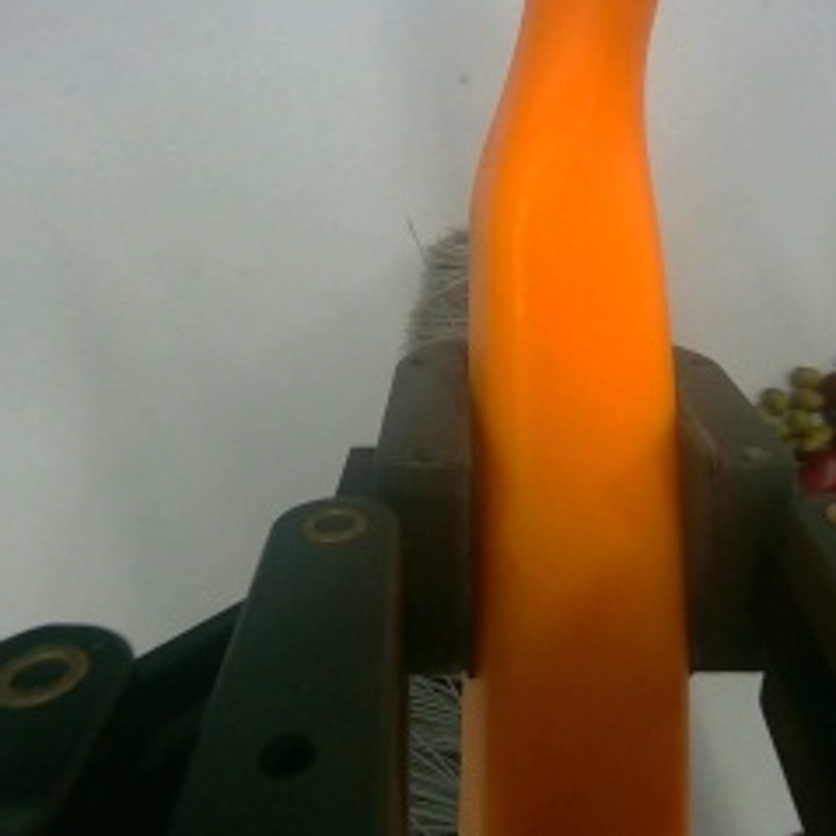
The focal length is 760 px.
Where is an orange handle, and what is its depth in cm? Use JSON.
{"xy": [575, 694], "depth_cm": 8.0}
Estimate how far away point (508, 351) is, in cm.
8.8
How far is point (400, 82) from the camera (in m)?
0.17
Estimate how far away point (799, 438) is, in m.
0.14
